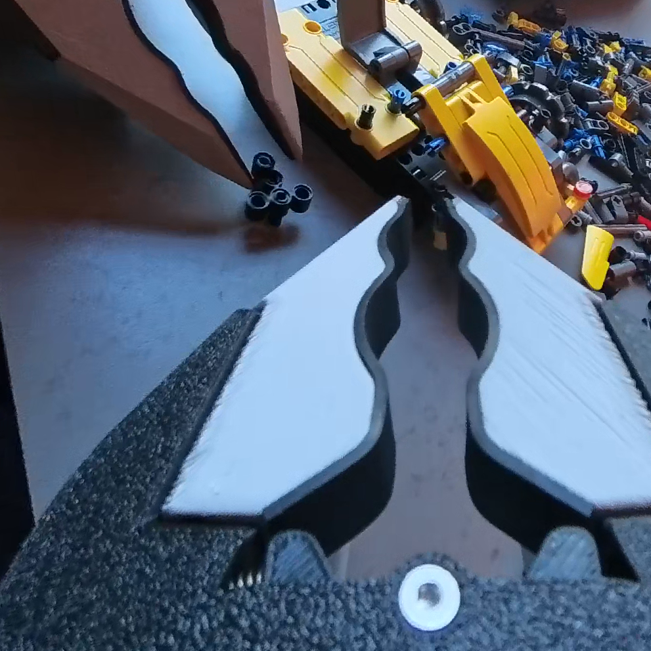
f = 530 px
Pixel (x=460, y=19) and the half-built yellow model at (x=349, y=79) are 13.8 cm apart.
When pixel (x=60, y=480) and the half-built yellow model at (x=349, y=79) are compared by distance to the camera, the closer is pixel (x=60, y=480).
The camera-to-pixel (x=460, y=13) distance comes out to 28.9 cm.
